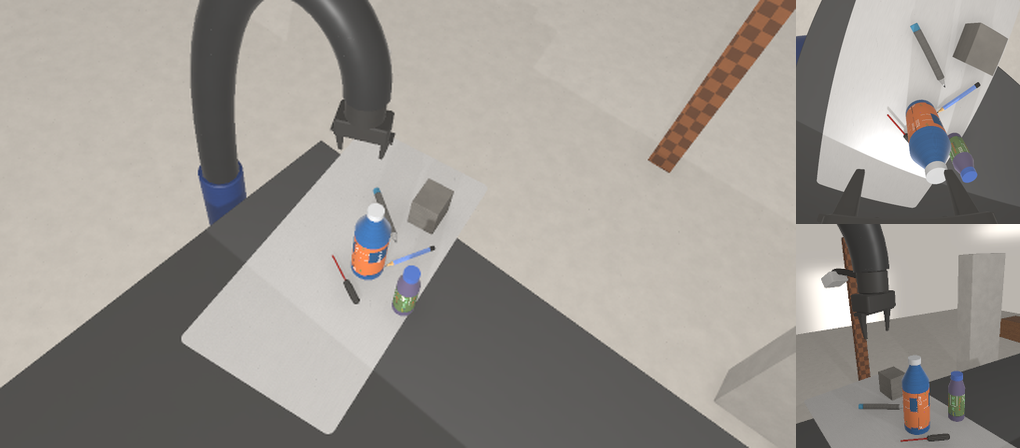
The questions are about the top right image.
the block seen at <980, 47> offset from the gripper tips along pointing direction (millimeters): 175
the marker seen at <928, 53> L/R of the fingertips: right
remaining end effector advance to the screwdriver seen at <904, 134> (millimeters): 236
